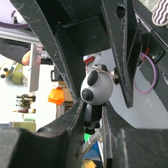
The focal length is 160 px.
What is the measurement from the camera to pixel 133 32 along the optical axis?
15.1 cm

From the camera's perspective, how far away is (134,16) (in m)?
0.145

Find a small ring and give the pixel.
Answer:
(112, 76)

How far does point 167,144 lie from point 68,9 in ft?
0.479

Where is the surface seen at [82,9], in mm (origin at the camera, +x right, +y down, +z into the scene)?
(-2, -70, 146)

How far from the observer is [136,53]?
16.5 centimetres

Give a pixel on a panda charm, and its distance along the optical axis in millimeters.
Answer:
(96, 89), 113 millimeters

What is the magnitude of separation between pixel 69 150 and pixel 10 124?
2.395 m

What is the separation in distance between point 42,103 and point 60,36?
2.594m

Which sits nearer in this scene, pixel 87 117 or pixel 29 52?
pixel 87 117

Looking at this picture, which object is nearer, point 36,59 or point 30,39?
point 30,39

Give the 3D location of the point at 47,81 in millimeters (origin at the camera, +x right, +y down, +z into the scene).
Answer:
(-642, -44, 2879)

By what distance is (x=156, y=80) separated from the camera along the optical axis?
19.23 inches

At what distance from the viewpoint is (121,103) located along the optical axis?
663 mm

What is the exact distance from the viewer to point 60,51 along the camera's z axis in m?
0.146

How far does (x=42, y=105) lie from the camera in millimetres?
2604

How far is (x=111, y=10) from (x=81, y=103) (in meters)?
0.075

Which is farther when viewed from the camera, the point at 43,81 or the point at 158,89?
the point at 43,81
